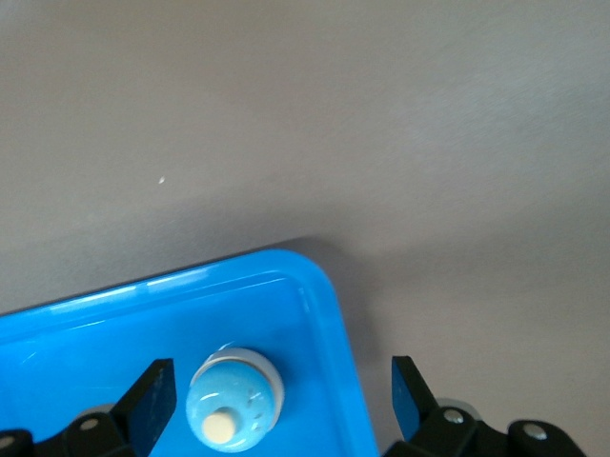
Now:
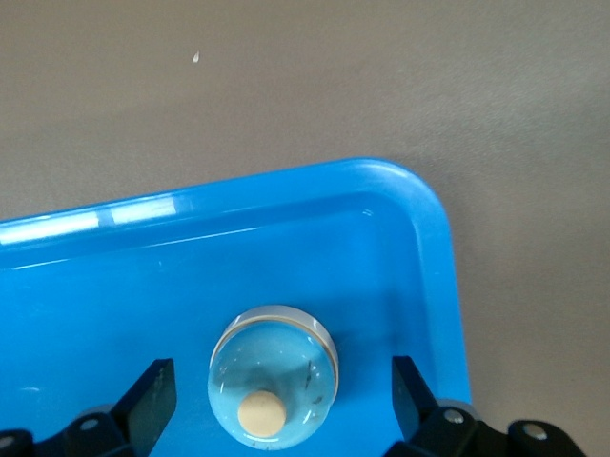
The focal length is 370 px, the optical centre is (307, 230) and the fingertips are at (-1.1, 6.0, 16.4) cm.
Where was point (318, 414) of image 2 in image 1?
[260, 426]
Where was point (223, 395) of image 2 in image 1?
[195, 413]
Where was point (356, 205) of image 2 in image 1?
[278, 278]
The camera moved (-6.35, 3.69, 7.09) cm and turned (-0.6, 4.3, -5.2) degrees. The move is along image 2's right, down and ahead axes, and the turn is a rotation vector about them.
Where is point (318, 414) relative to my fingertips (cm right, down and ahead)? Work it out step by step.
In image 1: (260, 426)
Lens distortion: small
Corrected for the turn = (260, 426) rotated by (0.6, -4.3, 5.2) degrees = (214, 417)
Parallax in x = 214 − 318 = -104 px
Pixels from centre = 214 − 307 = -93 px
Depth = (focal length × move right − pixels from centre × move ahead) ÷ parallax = (370 × (-6.35) − (-93) × 7.09) ÷ (-104) = (-2349.5 − (-659.37)) ÷ (-104) = -1690.13 ÷ (-104) = 16.3 cm
Right of the camera = (x − centre x) × depth ÷ focal length = (318 − 307) × 16.3 ÷ 370 = 0.5 cm
Down from the camera = (y − centre y) × depth ÷ focal length = (414 − 230) × 16.3 ÷ 370 = 8.1 cm
From the fingertips = (right, down, depth) − fingertips = (0.5, 8.1, 16.3) − (-1.1, 6.0, 16.4) = (1.6, 2.1, -0.1) cm
Between the fingers? no
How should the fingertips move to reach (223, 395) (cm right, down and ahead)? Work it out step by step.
In image 1: (195, 413)
Lens distortion: small
Corrected for the turn = (195, 413) rotated by (0.6, -4.3, 5.2) degrees = (148, 401)
Parallax in x = 148 − 223 = -75 px
Pixels from centre = 148 − 307 = -159 px
Depth = (focal length × move right − pixels from centre × move ahead) ÷ parallax = (370 × (-6.35) − (-159) × 7.09) ÷ (-75) = (-2349.5 − (-1127.31)) ÷ (-75) = -1222.19 ÷ (-75) = 16.3 cm
Right of the camera = (x − centre x) × depth ÷ focal length = (223 − 307) × 16.3 ÷ 370 = -3.7 cm
Down from the camera = (y − centre y) × depth ÷ focal length = (395 − 230) × 16.3 ÷ 370 = 7.3 cm
From the fingertips = (right, down, depth) − fingertips = (-3.7, 7.3, 16.3) − (-1.1, 6.0, 16.4) = (-2.6, 1.3, -0.1) cm
Between the fingers? maybe
